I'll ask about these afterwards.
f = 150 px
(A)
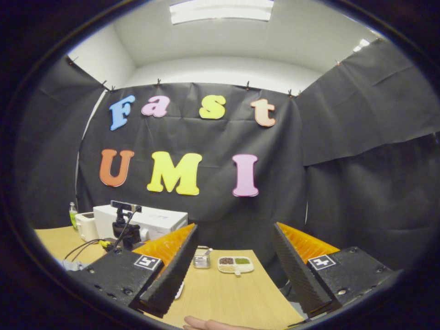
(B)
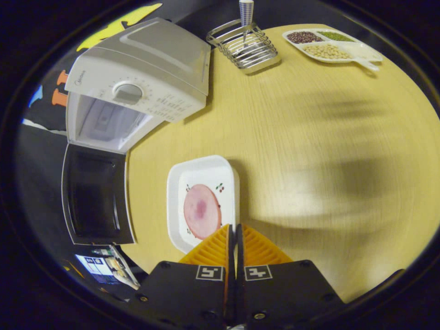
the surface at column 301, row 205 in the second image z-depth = 12.8 cm
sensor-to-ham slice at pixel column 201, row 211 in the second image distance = 18.8 cm
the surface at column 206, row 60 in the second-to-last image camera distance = 149.7 cm
